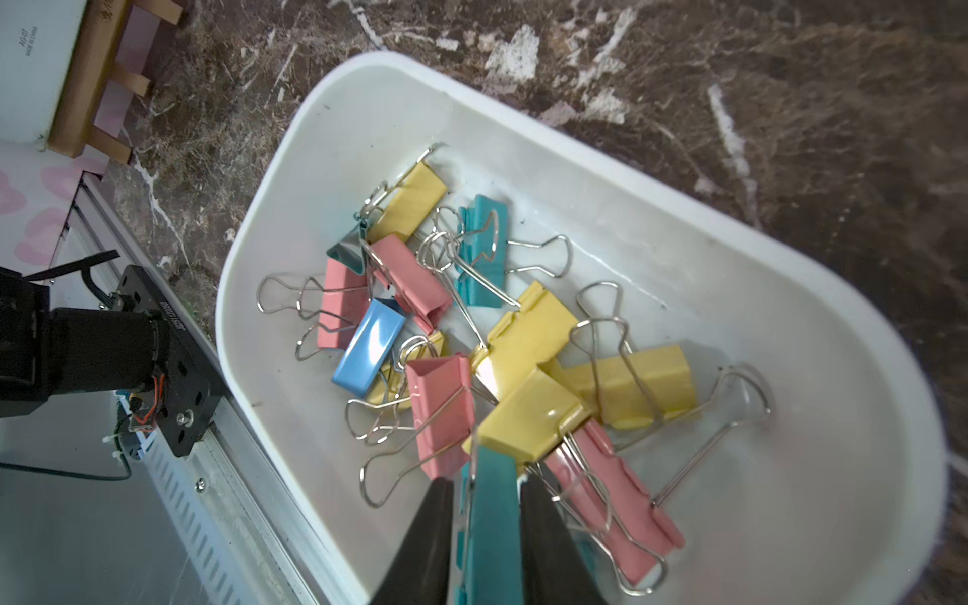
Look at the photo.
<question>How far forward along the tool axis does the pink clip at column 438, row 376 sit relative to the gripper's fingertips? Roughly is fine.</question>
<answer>5 cm.</answer>
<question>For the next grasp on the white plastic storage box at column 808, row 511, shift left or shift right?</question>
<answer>Right.</answer>
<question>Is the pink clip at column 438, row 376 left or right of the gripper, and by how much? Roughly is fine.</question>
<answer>2 cm to the left.</answer>
